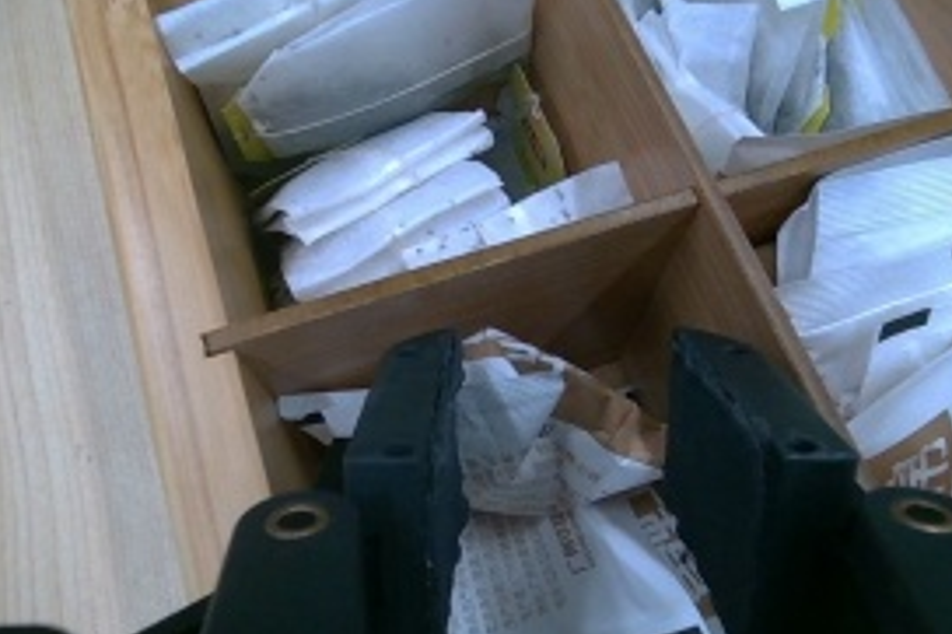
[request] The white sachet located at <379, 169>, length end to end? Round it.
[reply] About 4 cm.
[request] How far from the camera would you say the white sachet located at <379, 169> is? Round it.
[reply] About 13 cm.
